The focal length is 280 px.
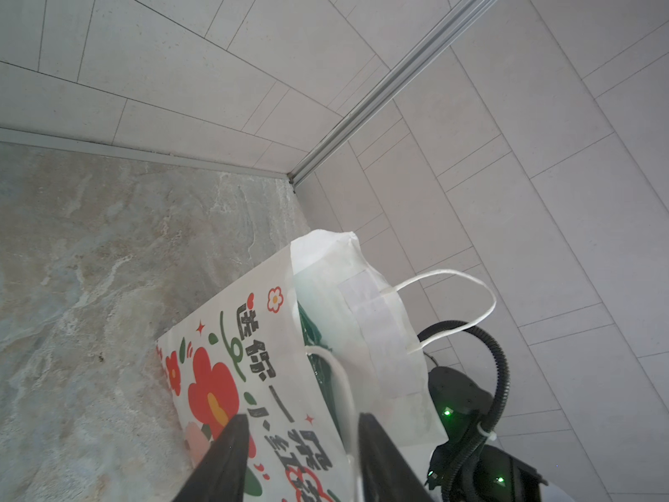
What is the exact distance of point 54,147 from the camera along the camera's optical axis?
337 millimetres

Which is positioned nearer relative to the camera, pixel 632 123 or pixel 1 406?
pixel 1 406

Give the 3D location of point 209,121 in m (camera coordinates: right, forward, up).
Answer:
(-0.228, 0.490, 0.216)

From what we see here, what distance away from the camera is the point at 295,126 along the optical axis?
62.8 cm

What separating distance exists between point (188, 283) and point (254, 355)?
269 mm

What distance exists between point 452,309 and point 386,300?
0.485 meters

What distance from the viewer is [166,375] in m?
0.313

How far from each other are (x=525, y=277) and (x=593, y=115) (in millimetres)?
268

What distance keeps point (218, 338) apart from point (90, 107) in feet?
1.231

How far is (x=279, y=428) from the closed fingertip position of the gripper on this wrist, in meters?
0.111

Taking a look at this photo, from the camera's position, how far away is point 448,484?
0.979 feet

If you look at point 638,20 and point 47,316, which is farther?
point 638,20

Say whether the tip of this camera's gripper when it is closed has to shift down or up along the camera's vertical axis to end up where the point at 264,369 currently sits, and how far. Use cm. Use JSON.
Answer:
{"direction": "down", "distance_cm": 2.1}

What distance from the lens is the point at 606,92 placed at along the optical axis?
51.2cm

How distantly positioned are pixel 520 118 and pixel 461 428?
0.516 meters

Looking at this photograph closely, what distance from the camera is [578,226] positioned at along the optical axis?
1.774 feet

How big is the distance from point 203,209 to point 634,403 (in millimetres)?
814

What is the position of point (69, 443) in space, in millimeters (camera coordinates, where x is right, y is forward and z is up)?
(-260, 237, -175)

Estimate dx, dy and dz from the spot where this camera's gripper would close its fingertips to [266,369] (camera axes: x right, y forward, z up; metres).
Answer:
(-0.036, 0.094, -0.021)

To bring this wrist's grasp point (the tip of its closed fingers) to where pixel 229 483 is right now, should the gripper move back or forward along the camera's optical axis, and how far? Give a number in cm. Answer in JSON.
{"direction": "back", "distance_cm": 2.9}

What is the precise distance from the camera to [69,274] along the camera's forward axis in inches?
11.50

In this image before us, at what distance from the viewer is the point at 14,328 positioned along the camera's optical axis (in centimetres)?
23.9

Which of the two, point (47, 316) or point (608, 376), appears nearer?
point (47, 316)

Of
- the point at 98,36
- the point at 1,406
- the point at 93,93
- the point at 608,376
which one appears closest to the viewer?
the point at 1,406

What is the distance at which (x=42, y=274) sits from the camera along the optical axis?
0.273 metres

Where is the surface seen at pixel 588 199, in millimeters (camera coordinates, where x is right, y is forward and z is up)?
(427, 531, 80)

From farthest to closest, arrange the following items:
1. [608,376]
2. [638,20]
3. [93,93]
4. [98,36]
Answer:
[608,376] > [638,20] > [93,93] > [98,36]
